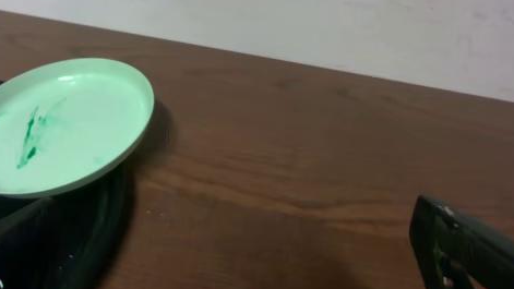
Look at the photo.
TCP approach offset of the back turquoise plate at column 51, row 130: 9.1 inches
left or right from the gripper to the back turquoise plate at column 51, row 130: Left
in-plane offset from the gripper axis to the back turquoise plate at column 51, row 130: 7.0 inches left, then 4.1 inches down
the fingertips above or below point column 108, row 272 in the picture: Above
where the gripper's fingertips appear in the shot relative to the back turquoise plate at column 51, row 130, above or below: Below
